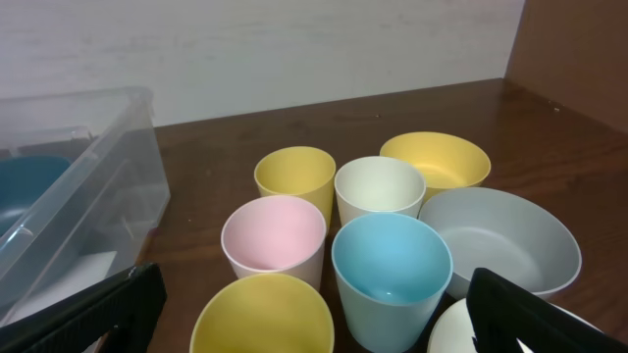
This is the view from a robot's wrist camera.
Verify: TCP axis passes within 4 centimeters of the pink cup seen at (276, 228). -> No
The blue cup seen at (391, 255) left of the gripper? -> No
My hand camera: how far up or down to the yellow cup seen at (267, 315) from my aim? A rough figure will do. Reply in plain English. -> The gripper's vertical error to the yellow cup seen at (267, 315), expressed in its own frame, is 10 centimeters down.
remaining end effector advance to the pink cup seen at (276, 228)? A rough figure will do. Reply in plain English. -> The approach-axis offset between the TCP and the pink cup seen at (276, 228) is 16 centimeters.
